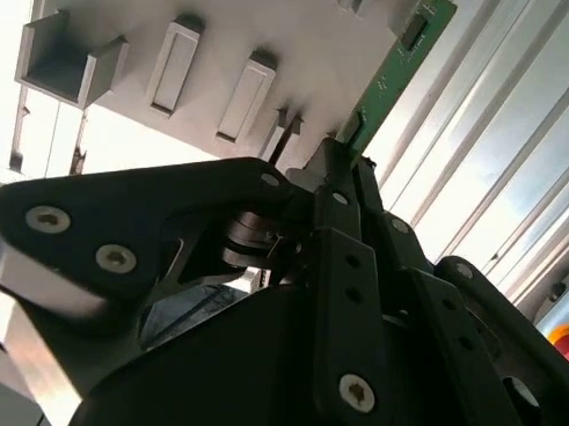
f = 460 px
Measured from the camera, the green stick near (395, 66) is 15 cm away.
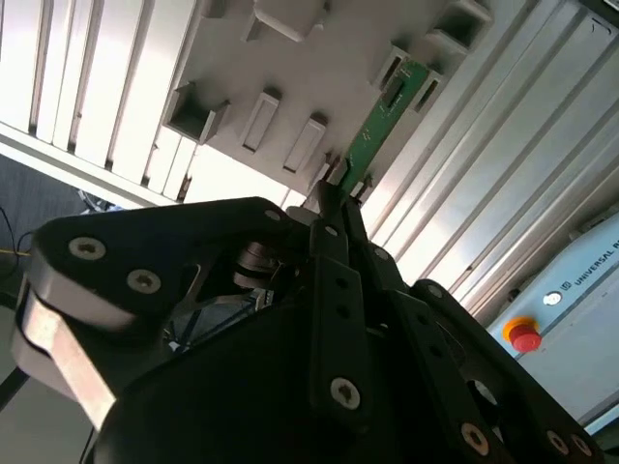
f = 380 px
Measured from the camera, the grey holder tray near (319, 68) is 33 cm away.
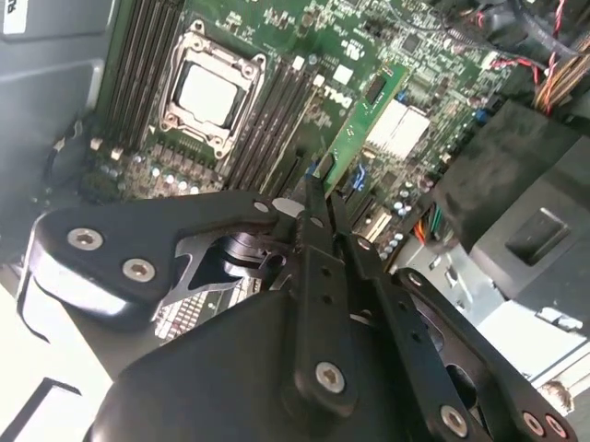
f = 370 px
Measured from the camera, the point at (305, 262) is 10 cm away.
